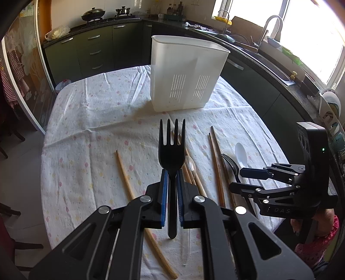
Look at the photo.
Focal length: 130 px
Which is nearest the camera out of the white slotted utensil holder seen at (185, 75) and the black fork seen at (171, 148)? the black fork
the depth at the spot at (280, 98) (inches)? about 17.7 inches
The spot at (169, 159) vs the spot at (224, 42): is the first one farther from the camera? Reply YES or NO. NO
